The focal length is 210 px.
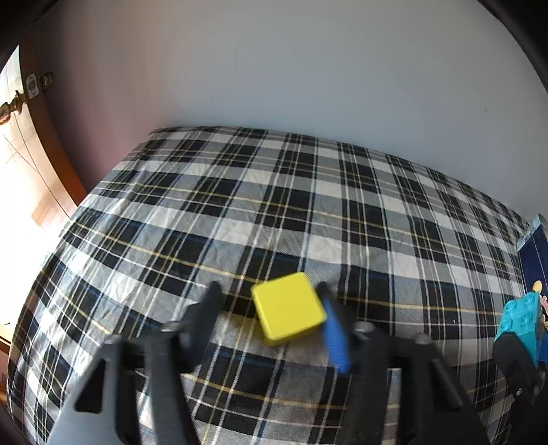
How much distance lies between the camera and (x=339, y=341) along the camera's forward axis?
73 mm

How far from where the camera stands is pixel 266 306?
3.78 inches

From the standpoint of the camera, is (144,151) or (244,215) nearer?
(244,215)

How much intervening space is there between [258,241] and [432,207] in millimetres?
194

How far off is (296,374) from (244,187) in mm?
154

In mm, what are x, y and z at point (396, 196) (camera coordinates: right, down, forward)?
(133, -39, 186)

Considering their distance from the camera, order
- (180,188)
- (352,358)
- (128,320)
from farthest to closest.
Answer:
(180,188) → (128,320) → (352,358)

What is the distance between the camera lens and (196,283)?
0.128 meters

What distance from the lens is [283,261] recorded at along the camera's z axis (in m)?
0.140

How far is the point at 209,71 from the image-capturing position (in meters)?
0.215

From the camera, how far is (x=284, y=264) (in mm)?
138

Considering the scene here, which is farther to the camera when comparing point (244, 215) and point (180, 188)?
point (180, 188)

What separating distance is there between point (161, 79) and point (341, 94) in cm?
26.6

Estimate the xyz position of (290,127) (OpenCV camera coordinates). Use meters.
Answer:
(0.031, -0.146, 0.259)

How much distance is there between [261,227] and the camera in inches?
6.23

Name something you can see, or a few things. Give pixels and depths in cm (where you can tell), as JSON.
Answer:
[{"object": "wooden door", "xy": [37, 191]}, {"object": "yellow block", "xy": [288, 307], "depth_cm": 9.6}, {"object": "plain pale wall", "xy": [308, 68], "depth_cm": 19.3}]

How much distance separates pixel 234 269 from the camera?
136mm

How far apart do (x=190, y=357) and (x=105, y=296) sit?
104 mm
